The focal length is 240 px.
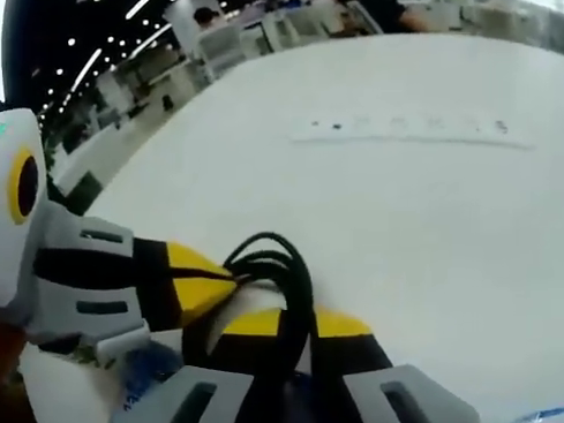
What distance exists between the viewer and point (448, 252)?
12.9cm

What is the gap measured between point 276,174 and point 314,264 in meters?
0.12

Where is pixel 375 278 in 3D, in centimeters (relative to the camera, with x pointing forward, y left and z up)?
(14.0, -5.7, -4.2)

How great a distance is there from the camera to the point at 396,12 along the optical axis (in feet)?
3.13

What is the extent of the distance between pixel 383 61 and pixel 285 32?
3378mm

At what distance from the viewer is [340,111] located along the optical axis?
0.957 feet

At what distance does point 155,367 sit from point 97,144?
1.93m

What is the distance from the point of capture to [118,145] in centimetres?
158.6

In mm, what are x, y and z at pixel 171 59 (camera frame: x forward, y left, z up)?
(4099, 2416, 3203)

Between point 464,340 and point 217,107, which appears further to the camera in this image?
point 217,107

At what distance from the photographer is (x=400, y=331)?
0.11 meters

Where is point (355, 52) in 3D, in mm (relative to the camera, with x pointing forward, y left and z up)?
(485, -175, 387)

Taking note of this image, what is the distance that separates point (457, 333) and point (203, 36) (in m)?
2.50

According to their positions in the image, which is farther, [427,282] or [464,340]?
[427,282]

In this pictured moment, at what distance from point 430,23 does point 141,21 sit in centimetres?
531.7

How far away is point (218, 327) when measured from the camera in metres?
0.15

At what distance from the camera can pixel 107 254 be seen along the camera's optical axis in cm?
10.9

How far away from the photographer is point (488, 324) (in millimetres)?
89

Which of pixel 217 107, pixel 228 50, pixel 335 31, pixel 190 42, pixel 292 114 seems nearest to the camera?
pixel 292 114

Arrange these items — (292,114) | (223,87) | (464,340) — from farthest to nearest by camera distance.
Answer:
(223,87) → (292,114) → (464,340)

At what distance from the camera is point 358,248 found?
0.520 ft

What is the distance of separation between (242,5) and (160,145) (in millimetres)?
3222

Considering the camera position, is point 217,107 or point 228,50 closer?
point 217,107
